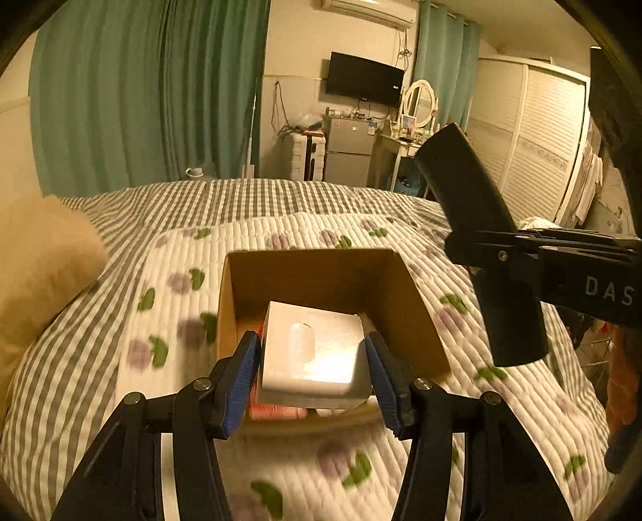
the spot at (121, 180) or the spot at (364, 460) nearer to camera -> spot at (364, 460)
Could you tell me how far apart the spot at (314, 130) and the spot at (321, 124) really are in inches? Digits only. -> 2.9
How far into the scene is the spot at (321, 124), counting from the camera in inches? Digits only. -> 66.6
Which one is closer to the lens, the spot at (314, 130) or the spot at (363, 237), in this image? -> spot at (363, 237)
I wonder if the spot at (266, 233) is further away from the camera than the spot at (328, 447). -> Yes.
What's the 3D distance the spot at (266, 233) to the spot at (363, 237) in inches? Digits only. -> 7.8
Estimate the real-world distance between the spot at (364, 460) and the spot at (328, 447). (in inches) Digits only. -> 1.8
